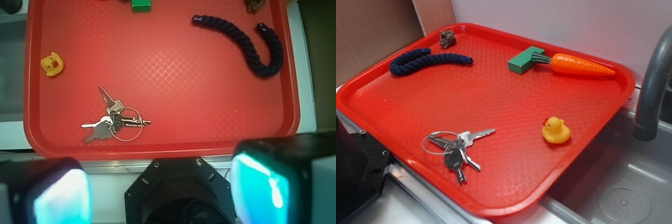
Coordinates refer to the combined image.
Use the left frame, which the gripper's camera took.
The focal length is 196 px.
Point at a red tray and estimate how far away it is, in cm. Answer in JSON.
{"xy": [160, 147], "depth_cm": 27.8}
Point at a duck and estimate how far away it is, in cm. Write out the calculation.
Pixel: (52, 64)
Endpoints: (43, 69), (62, 59)
Span in pixels = sqrt((62 - 43)^2 + (69 - 59)^2) = 21 px
True span: about 3.1 cm
Depth = focal length * true span / span in pixels = 196 * 3.1 / 21 = 28.9 cm
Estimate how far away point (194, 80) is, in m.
0.295
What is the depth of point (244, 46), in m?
0.292
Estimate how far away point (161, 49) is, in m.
0.298
